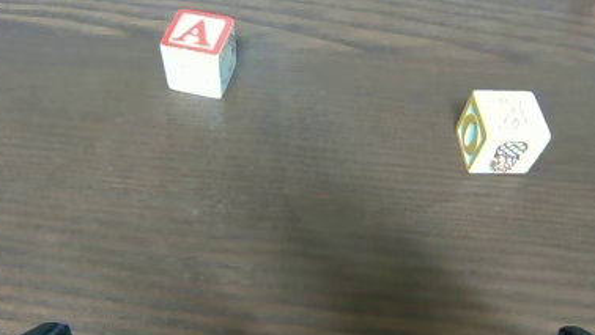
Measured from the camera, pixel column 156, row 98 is 27.0 cm away.
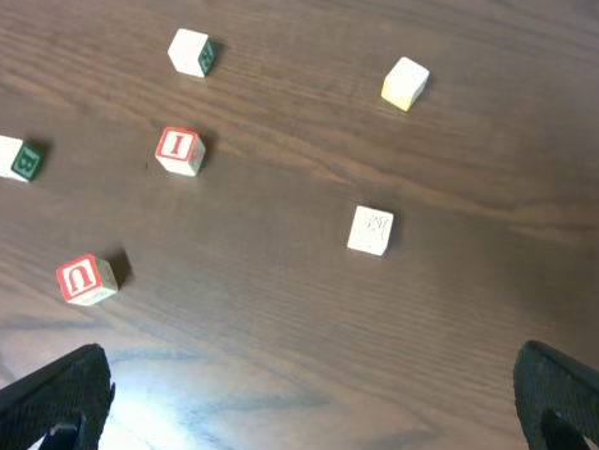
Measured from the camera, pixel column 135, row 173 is 39.1 cm away.
